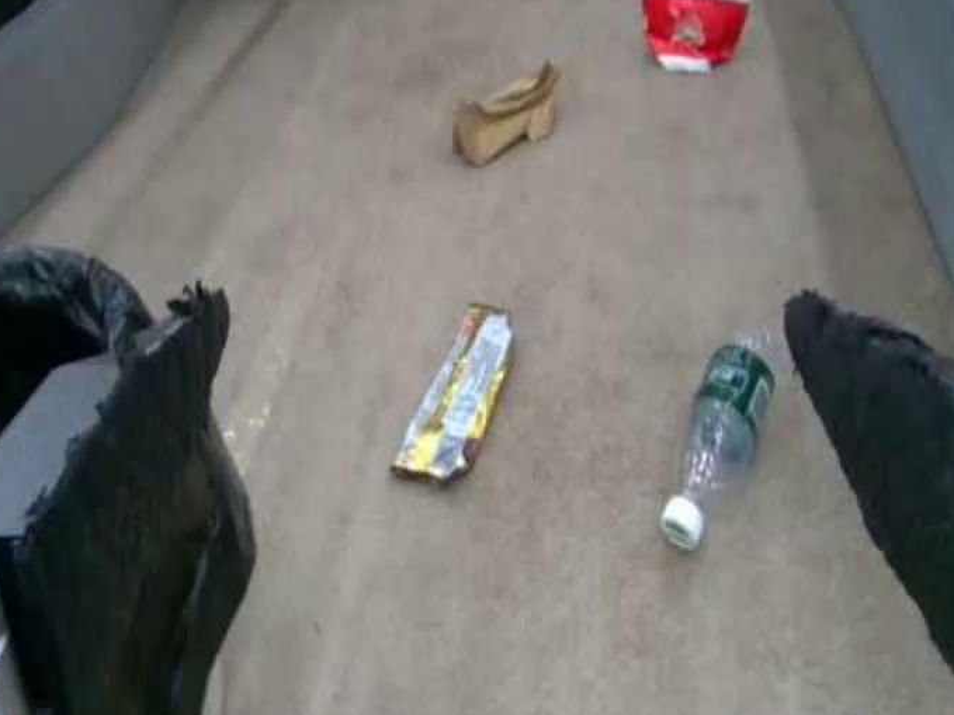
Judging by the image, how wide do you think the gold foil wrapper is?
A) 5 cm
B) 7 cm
B)

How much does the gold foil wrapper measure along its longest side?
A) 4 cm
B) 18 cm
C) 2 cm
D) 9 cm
B)

